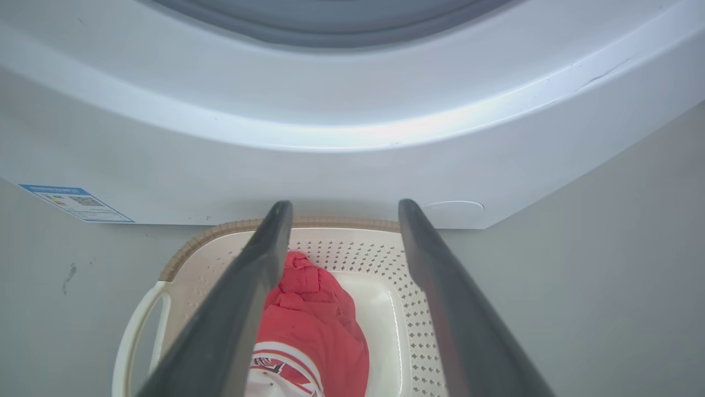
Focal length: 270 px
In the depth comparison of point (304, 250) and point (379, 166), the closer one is point (379, 166).
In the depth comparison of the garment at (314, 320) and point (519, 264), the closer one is the garment at (314, 320).
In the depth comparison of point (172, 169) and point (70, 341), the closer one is point (172, 169).
